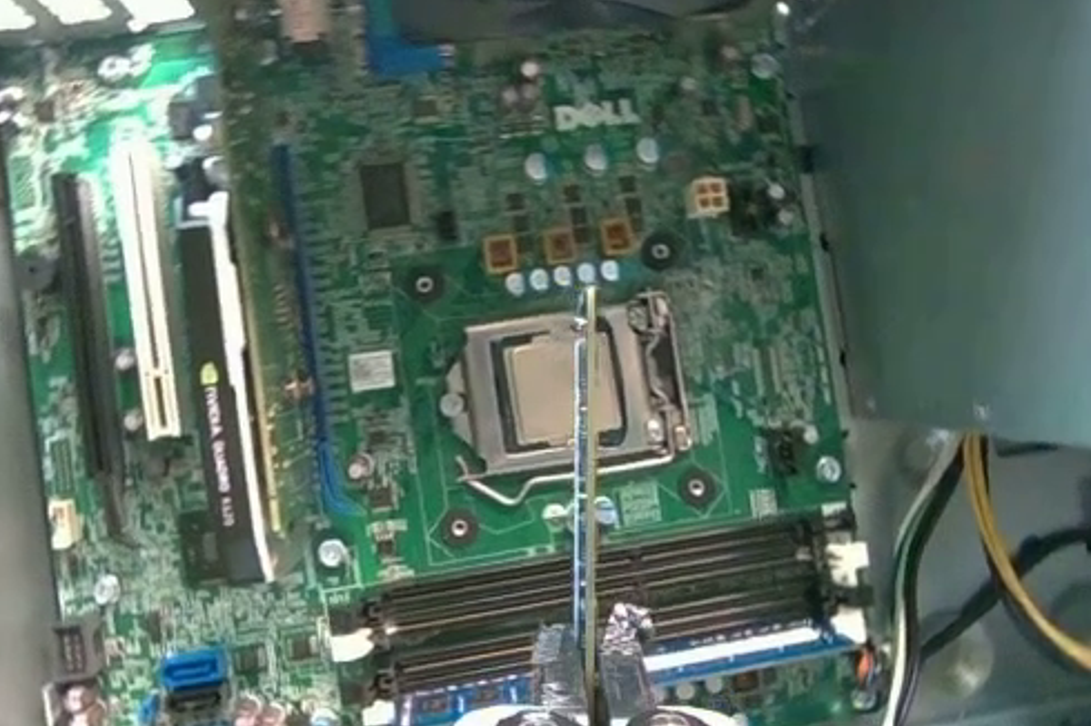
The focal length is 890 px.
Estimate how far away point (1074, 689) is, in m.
0.296
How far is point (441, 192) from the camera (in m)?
0.277
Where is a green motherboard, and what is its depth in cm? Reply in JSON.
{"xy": [308, 246], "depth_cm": 27.2}
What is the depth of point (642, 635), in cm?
26.4
